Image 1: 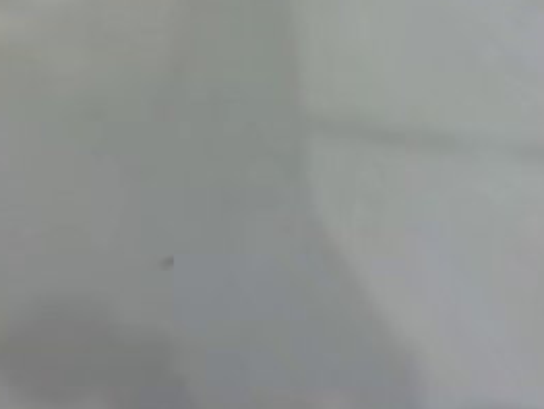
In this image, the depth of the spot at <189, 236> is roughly 27.7 centimetres.
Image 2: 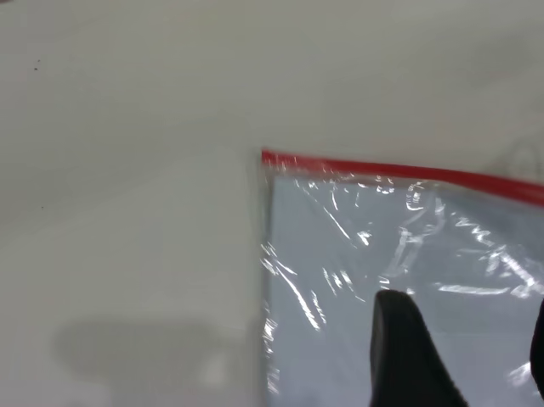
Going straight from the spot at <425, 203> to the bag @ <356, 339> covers 11.4 centimetres.
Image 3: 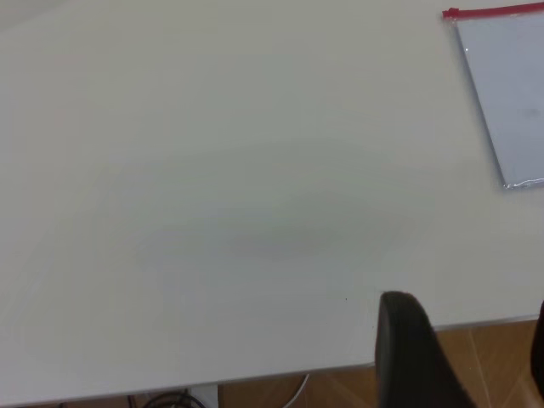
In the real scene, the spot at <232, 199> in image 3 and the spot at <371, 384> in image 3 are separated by 90.3 centimetres, point to point.
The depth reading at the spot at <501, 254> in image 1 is 30.4 centimetres.
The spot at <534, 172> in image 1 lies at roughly 31.7 centimetres from the camera.
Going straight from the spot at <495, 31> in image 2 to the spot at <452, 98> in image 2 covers 7.7 centimetres.
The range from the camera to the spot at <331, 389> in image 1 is 27.3 centimetres.
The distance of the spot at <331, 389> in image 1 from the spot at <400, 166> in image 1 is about 5.9 centimetres.
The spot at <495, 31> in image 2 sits 43.7 centimetres from the camera.
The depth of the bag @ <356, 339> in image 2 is 36.3 centimetres.
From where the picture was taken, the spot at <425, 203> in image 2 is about 39.1 centimetres away.
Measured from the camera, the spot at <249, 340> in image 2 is 35.0 centimetres away.
